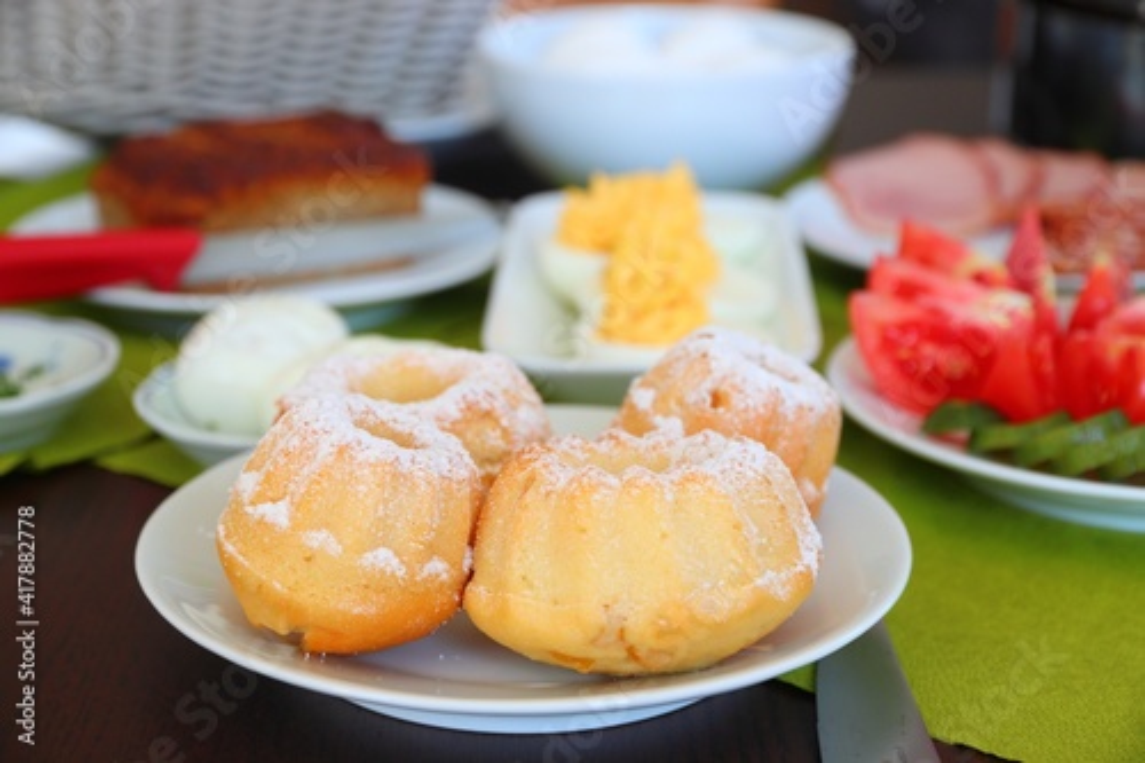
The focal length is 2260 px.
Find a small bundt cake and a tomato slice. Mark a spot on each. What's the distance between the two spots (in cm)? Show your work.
Small bundt cake: pixel (642, 551), depth ≈ 53.8 cm
Tomato slice: pixel (924, 347), depth ≈ 70.3 cm
Offset in the image plane ≈ 10.6 cm
Depth offset = 70.3 - 53.8 = 16.5 cm
Total distance = sqrt(offset in the image plane^2 + depth offset^2) = sqrt(10.6^2 + 16.5^2) = 19.6 cm
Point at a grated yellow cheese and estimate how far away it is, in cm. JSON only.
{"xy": [644, 253], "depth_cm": 76.3}
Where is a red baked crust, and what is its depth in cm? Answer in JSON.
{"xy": [259, 175], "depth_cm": 87.4}
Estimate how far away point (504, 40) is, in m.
1.00
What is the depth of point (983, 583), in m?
0.63
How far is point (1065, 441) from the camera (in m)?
0.65
